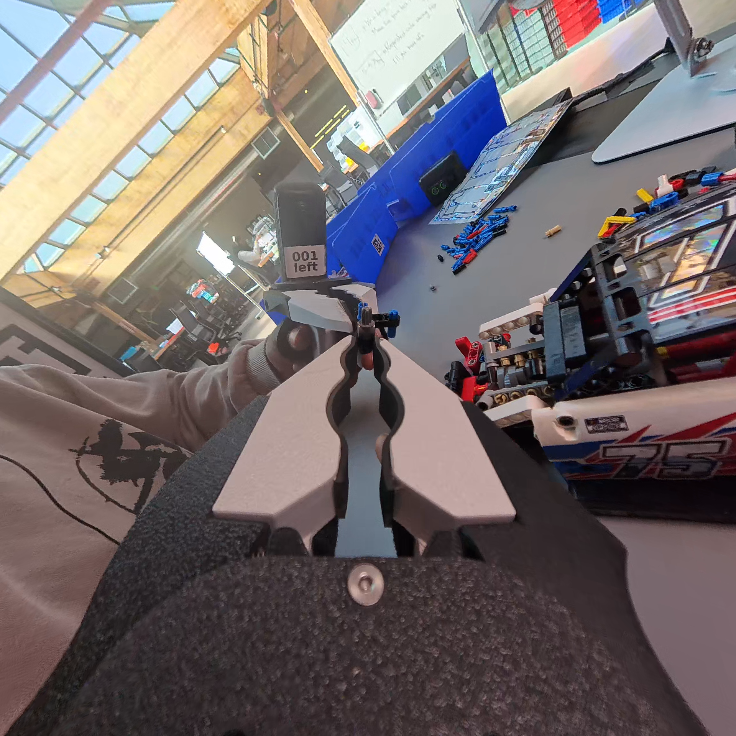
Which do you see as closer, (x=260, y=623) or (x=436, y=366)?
(x=260, y=623)

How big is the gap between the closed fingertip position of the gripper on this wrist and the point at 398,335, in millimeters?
213

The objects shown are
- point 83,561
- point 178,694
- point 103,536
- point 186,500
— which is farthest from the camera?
point 103,536

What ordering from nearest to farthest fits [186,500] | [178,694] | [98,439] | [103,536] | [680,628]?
[178,694], [186,500], [680,628], [103,536], [98,439]

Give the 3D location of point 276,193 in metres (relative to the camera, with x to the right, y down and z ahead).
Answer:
(-0.076, -0.146, 0.259)

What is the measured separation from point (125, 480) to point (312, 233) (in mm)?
292

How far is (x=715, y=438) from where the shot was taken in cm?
10.0

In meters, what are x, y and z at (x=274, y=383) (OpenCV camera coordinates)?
(-0.098, 0.016, 0.325)

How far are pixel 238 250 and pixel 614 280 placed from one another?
13.355ft

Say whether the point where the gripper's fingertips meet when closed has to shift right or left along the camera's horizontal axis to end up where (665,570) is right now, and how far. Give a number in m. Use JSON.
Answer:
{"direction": "right", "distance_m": 0.108}

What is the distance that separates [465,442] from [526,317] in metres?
0.13

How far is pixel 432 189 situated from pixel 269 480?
0.64 m

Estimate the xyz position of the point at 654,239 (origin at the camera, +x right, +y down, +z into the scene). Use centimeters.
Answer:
(11.3, -5.1, 12.1)

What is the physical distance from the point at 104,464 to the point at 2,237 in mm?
5967

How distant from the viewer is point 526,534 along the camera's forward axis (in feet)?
0.20

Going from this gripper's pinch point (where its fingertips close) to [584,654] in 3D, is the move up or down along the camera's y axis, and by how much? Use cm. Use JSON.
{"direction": "down", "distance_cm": 5.4}

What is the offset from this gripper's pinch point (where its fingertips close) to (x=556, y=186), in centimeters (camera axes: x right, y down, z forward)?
(21.2, -19.0, 19.4)

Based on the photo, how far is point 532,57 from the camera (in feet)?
13.12

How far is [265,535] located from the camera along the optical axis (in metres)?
0.06

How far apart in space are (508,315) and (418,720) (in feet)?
0.60

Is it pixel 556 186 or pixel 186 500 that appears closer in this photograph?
pixel 186 500

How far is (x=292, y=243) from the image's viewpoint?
28.2 cm

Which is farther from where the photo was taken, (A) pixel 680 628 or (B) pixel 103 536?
(B) pixel 103 536

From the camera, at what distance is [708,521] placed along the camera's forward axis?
0.369ft

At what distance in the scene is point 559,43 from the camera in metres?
3.72

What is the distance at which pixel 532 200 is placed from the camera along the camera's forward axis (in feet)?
1.19

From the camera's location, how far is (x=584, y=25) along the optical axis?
11.503ft
